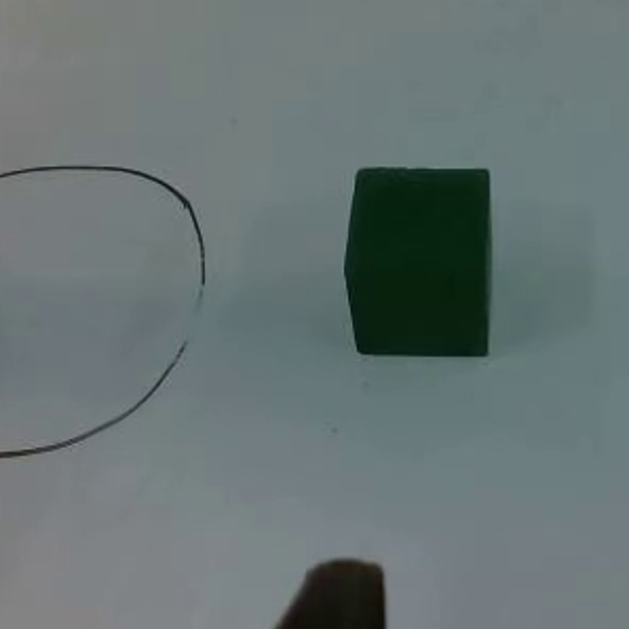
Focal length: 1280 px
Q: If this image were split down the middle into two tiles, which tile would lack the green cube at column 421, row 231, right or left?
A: left
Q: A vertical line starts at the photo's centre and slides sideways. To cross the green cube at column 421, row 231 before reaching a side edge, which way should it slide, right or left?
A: right
